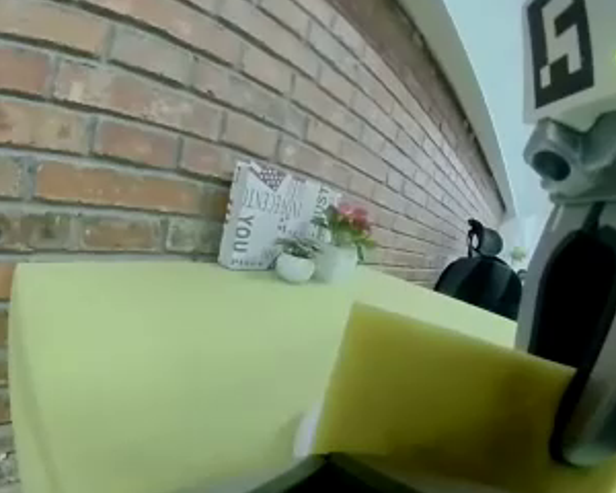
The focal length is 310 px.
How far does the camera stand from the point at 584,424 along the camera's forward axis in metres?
0.071

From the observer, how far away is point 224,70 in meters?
0.445

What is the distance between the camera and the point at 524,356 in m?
0.088

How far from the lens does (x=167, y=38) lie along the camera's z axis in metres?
0.368

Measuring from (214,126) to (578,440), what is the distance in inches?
20.26

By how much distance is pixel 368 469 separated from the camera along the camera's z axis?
0.082m

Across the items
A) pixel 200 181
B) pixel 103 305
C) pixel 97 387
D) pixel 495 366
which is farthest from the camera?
pixel 200 181

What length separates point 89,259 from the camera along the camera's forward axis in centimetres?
35.7

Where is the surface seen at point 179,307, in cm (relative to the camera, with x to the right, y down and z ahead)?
(-12.8, 5.7, 29.0)

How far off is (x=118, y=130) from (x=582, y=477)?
50.5cm

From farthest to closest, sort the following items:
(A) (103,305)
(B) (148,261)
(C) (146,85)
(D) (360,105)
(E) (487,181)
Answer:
(E) (487,181)
(D) (360,105)
(B) (148,261)
(C) (146,85)
(A) (103,305)

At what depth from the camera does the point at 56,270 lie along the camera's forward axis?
11.82 inches

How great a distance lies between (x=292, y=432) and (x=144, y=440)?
3.06 inches

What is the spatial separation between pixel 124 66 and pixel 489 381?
1.538 feet

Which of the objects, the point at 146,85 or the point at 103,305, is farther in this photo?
the point at 146,85

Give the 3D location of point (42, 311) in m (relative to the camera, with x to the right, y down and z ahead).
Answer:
(-0.220, 0.044, 0.207)

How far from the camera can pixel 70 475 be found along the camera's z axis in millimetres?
86

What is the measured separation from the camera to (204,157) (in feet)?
1.504

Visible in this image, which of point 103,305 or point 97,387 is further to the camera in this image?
point 103,305

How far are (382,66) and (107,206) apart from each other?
693 mm

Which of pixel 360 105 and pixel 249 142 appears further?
pixel 360 105

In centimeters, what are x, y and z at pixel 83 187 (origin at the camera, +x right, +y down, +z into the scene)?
(-27.3, -8.1, 33.8)

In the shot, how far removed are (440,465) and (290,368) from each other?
0.494 ft
